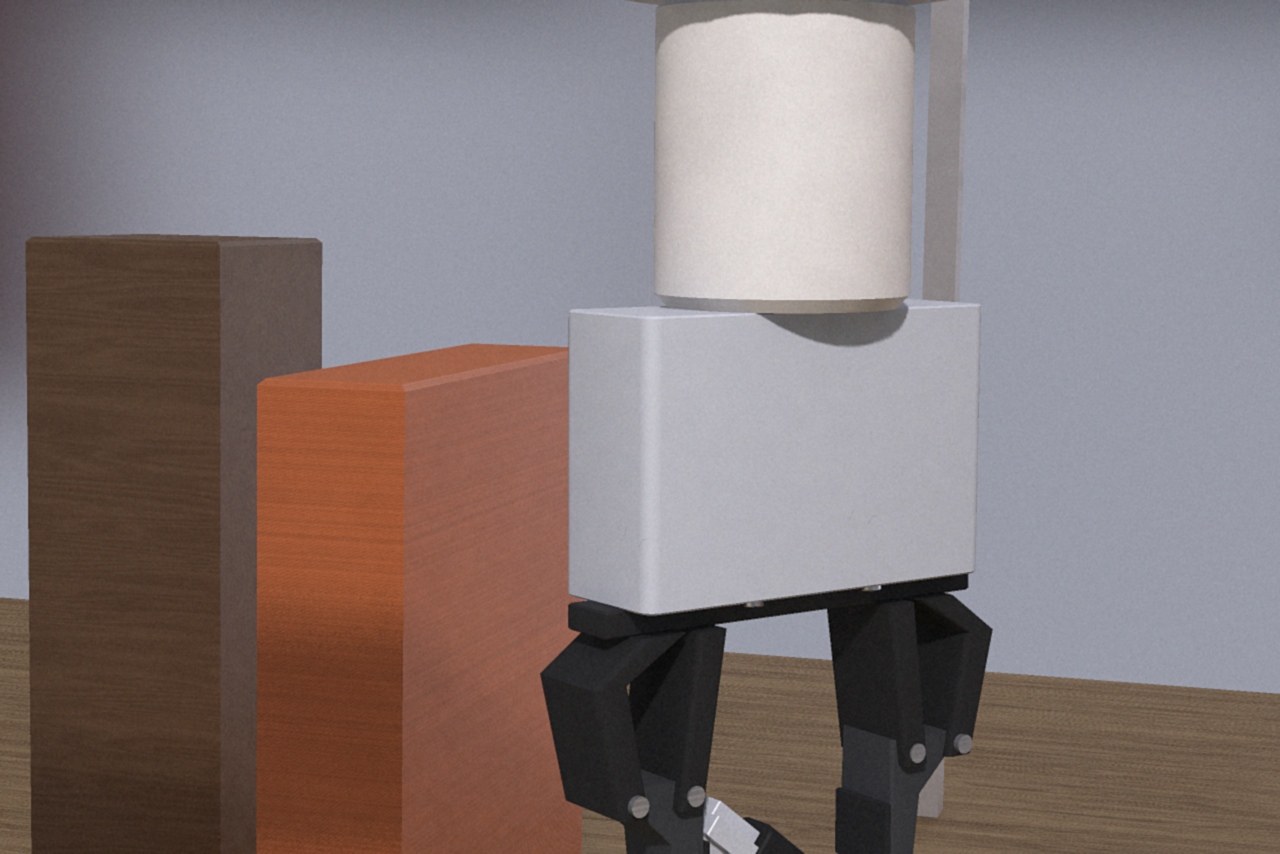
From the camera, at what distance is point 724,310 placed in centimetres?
48.5

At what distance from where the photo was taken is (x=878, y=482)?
1.664 ft

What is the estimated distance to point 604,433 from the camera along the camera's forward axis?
18.95 inches

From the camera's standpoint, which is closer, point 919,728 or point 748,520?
point 748,520

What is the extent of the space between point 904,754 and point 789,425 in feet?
0.293

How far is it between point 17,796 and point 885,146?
3322 mm

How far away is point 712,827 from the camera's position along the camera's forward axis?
0.502 meters

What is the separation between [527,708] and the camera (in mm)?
1623

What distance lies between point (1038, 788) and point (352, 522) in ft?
8.366

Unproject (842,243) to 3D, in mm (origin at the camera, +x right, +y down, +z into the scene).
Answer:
(43, -39, 479)

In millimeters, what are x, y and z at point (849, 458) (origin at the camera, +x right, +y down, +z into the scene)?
(46, 7, 501)

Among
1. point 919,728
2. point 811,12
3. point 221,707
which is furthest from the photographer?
point 221,707

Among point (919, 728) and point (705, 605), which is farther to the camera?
point (919, 728)

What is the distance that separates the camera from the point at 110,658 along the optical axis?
6.233 feet

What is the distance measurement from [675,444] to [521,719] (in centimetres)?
116.1

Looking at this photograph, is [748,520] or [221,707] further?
[221,707]

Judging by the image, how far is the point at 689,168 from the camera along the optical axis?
1.589 ft

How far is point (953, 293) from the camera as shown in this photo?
3.450 m

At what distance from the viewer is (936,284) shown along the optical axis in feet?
11.339

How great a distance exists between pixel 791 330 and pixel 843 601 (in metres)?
0.068

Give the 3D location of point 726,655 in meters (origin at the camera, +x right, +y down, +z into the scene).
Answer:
(0.182, 0.482, 4.765)

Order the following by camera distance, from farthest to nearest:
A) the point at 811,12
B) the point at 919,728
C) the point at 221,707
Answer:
1. the point at 221,707
2. the point at 919,728
3. the point at 811,12

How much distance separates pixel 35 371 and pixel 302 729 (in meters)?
0.614
